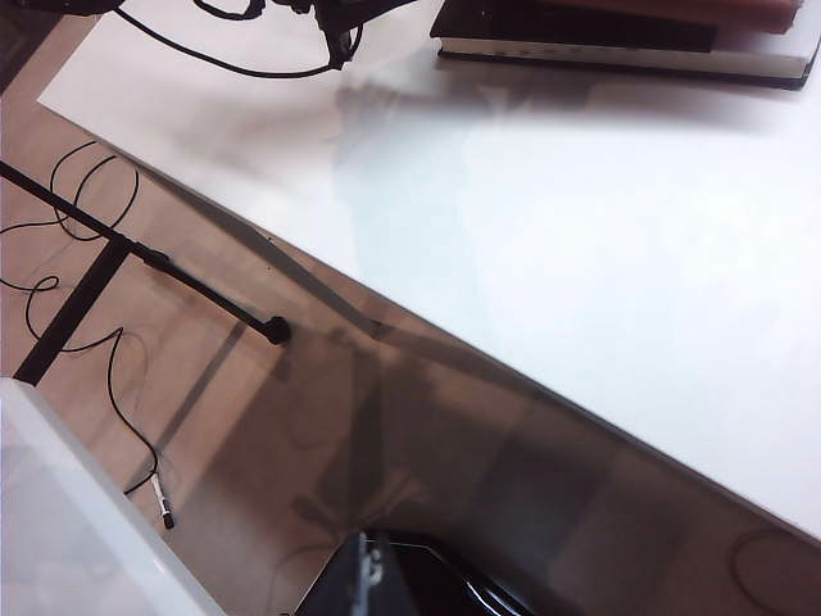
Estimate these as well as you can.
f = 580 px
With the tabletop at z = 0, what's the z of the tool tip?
The drop is 9.2 inches.

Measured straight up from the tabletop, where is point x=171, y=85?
Its height is 0.0 inches.

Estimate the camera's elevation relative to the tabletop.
It's 12.8 inches up.

